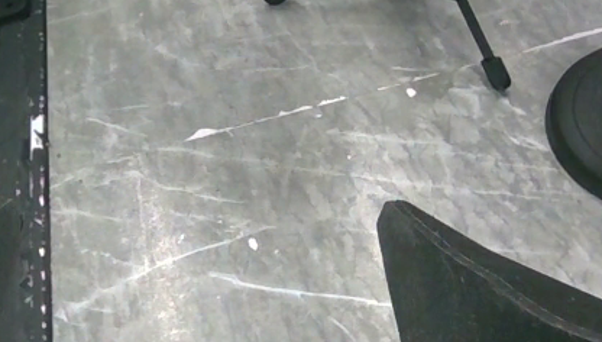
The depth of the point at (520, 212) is 14.9 in.
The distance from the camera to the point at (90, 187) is 16.5 in.
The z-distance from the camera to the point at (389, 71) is 16.9 in.
